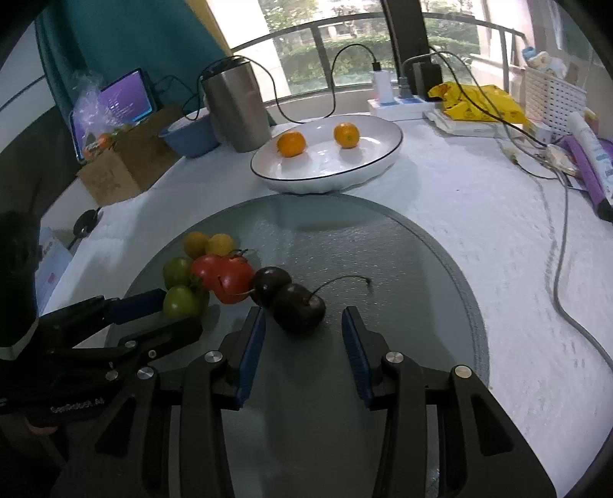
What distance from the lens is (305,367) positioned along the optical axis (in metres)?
0.117

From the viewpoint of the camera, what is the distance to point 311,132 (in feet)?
0.999

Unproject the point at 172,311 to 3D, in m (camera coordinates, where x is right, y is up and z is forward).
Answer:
(-0.091, -0.043, 0.142)

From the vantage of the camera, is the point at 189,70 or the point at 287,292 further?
the point at 189,70

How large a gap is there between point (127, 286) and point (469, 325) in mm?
314

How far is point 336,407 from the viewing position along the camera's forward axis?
0.322 ft

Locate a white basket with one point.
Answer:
[552, 96]

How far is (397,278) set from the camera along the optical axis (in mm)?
138

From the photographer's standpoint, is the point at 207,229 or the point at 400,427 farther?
the point at 207,229

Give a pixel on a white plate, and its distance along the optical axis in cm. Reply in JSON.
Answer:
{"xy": [383, 161], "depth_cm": 19.1}

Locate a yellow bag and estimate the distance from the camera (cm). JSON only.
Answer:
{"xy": [475, 100], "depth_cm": 19.6}

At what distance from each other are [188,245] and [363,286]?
0.489 feet

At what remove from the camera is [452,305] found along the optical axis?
11.4 centimetres

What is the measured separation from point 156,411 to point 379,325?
0.375ft

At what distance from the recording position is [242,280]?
5.79 inches

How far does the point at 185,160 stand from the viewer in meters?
0.454

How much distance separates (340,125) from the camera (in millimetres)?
251

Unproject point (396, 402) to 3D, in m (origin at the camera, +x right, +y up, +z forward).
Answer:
(0.027, -0.044, 0.055)

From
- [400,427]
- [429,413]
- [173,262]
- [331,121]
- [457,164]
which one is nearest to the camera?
[400,427]

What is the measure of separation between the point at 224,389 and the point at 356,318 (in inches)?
2.58

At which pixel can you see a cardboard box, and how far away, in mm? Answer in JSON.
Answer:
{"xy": [127, 161], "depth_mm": 344}
